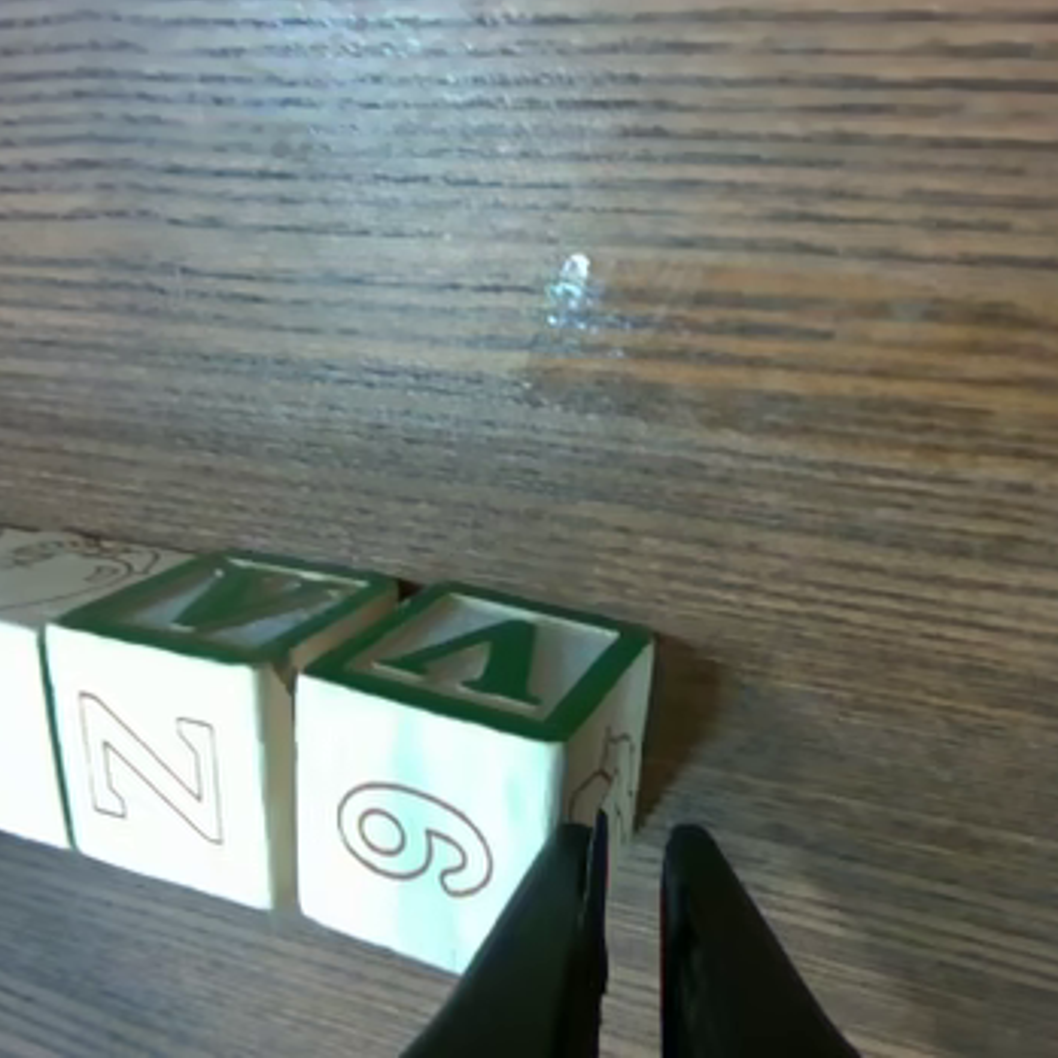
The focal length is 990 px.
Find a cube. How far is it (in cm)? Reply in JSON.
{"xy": [475, 709], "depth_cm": 9.5}
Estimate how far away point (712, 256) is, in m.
0.10
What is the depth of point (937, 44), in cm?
9.2
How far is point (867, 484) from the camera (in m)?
0.10
